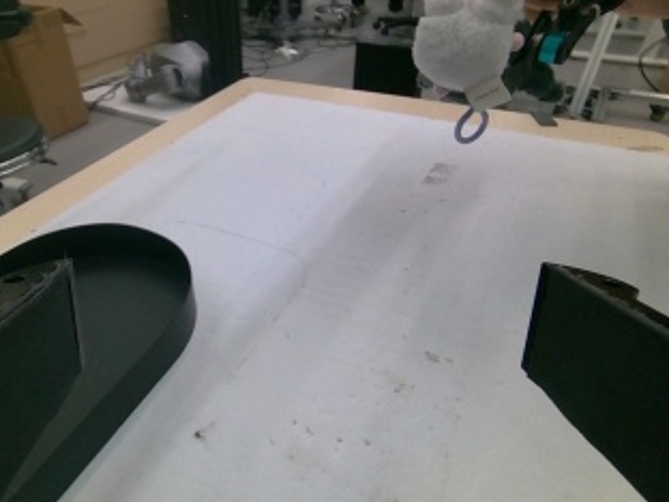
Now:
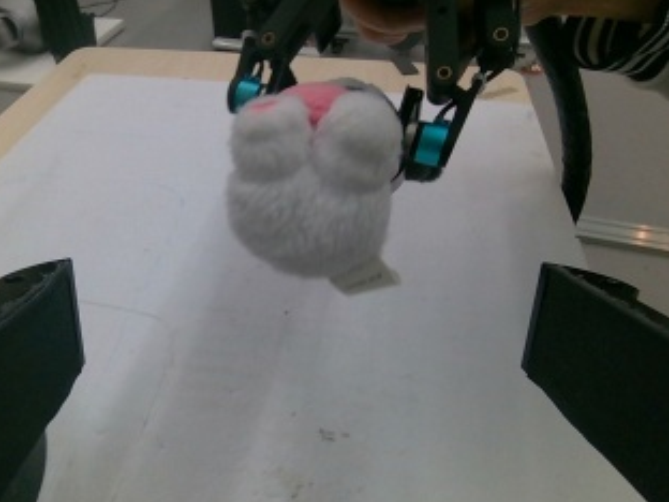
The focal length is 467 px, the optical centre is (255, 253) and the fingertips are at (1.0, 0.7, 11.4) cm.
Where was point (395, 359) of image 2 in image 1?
[504, 317]
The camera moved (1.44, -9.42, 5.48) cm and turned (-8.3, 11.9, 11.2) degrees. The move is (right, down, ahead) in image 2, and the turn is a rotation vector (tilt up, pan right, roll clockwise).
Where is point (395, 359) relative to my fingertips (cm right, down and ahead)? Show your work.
Match in image 1: (504, 317)
Lens distortion: small
With the camera's turn undone = (504, 317) rotated by (8.3, -11.9, -11.2) degrees = (391, 210)
Parallax in y = 210 - 359 = -149 px
Pixels from centre = 210 - 253 = -43 px
Depth = (focal length * move down - pixels from centre * move ahead) / parallax = (467 * (-9.42) - (-43) * 5.48) / (-149) = (-4399.14 - (-235.64)) / (-149) = -4163.5 / (-149) = 27.9 cm
Right of the camera = (x - centre x) * depth / focal length = (395 - 255) * 27.9 / 467 = 8.4 cm
Down from the camera = (y - centre y) * depth / focal length = (359 - 253) * 27.9 / 467 = 6.3 cm
Offset = (right, down, depth) - fingertips = (8.4, 6.3, 27.9) - (1.0, 0.7, 11.4) = (7.4, 5.6, 16.5) cm
Between the fingers? no
